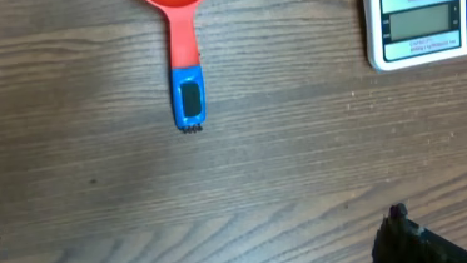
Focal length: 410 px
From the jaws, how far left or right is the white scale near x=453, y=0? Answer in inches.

Looks like 8.1 in to the right.

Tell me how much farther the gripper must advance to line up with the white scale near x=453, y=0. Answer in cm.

Something like 24.0 cm.

